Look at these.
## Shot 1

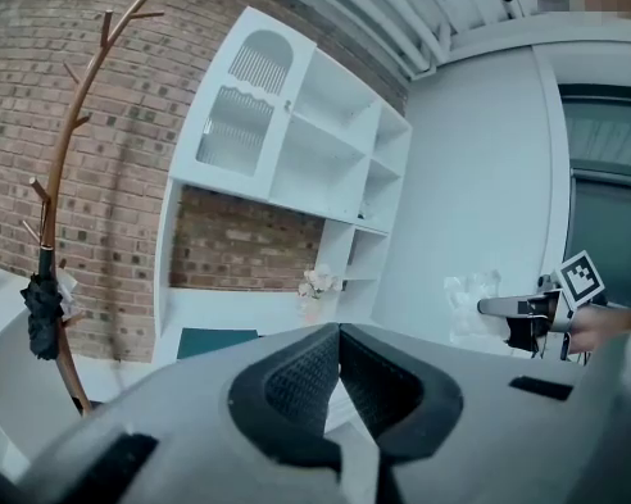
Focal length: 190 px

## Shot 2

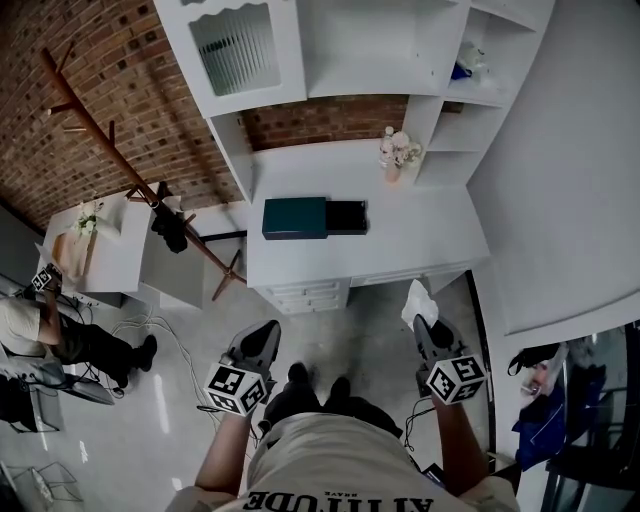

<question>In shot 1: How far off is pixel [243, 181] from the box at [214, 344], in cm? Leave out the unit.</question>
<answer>48.8</answer>
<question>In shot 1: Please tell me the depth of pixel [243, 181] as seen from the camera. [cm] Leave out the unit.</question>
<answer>54.7</answer>
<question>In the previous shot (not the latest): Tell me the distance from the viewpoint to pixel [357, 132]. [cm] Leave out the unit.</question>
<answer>85.5</answer>
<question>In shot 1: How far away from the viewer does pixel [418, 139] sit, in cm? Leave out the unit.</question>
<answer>118.0</answer>
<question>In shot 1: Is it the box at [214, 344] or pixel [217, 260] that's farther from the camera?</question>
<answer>pixel [217, 260]</answer>
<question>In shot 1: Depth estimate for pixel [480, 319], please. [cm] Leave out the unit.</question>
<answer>23.9</answer>
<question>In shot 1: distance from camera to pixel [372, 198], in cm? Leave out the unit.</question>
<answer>108.9</answer>
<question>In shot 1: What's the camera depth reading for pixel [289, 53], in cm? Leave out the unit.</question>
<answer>47.9</answer>
